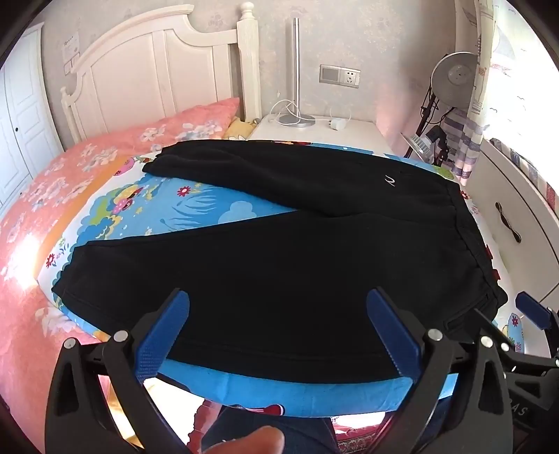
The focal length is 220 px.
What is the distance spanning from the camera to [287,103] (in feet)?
2.743

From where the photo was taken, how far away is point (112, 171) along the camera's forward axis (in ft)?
1.859

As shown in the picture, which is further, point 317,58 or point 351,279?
point 317,58

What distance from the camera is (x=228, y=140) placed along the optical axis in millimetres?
556

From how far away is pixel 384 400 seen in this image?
0.553 ft

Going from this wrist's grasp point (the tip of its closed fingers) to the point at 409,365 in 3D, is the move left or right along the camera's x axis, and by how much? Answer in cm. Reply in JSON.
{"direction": "right", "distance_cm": 5.2}

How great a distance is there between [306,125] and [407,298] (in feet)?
2.352

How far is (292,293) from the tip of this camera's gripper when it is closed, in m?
0.141

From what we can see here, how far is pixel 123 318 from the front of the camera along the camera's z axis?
0.237 m

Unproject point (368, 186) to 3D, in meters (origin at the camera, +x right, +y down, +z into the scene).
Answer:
(0.178, -0.087, 0.400)

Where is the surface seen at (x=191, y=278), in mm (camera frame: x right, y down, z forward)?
(-124, 70, 284)

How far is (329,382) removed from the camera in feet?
0.617

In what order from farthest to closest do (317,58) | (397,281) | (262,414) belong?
(317,58), (397,281), (262,414)

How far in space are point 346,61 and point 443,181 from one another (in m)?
0.642

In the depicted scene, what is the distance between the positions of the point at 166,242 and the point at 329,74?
0.877 metres

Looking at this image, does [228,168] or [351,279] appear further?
[228,168]

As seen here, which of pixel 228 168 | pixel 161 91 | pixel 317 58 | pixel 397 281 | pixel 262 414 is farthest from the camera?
pixel 161 91

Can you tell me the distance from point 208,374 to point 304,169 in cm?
39.8

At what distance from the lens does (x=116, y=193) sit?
1.559 ft

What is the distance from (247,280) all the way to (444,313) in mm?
284

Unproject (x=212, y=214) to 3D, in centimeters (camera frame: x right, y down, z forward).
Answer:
(-12.1, -2.7, 37.8)

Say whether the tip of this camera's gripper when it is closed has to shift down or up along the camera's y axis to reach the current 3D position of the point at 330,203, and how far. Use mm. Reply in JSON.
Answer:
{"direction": "up", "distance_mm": 78}

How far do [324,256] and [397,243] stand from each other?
0.120m

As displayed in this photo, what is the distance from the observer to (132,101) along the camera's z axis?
0.826 metres

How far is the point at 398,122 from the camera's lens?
31.58 inches

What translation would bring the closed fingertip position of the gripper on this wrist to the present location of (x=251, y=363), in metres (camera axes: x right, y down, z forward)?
(-0.031, 0.114, 0.075)

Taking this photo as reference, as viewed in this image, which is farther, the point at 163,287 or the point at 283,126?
the point at 283,126
